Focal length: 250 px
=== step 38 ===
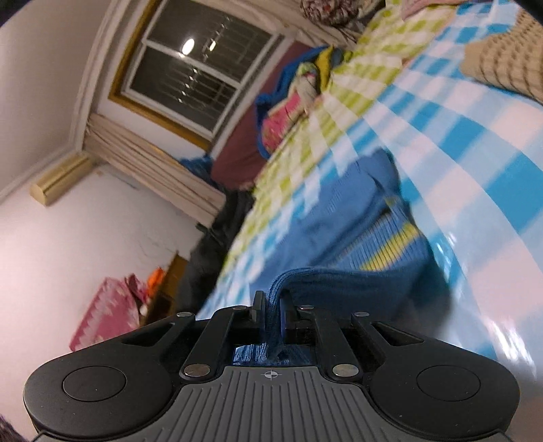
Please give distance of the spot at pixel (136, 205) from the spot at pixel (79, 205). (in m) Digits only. 0.65
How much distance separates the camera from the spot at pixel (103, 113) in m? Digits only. 2.20
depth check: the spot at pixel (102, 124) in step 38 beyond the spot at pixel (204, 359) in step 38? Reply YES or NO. YES
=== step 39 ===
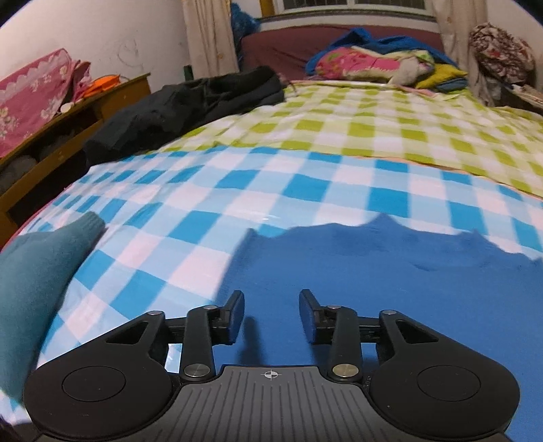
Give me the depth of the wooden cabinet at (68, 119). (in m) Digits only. 0.79
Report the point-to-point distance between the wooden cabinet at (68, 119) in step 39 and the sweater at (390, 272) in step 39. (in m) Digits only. 1.32
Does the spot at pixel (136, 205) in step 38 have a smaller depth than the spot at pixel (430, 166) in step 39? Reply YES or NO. NO
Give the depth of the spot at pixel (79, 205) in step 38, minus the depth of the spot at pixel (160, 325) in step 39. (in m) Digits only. 1.94
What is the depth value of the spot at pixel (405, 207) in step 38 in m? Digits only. 0.25
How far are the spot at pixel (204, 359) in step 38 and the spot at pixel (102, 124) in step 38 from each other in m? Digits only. 3.15
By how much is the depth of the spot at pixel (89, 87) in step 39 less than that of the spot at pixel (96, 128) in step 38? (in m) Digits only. 1.26
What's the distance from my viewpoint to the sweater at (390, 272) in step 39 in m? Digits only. 0.21
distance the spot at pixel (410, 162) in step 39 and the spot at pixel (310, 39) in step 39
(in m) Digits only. 1.71
